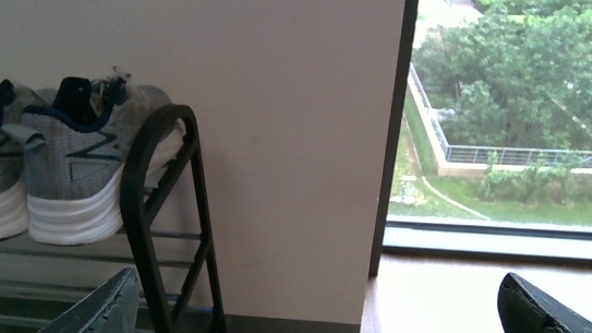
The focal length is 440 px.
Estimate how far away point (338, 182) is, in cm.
59.1
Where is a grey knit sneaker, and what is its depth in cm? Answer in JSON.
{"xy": [79, 138], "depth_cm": 35.2}
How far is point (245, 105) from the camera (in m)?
0.535
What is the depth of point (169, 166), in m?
0.456
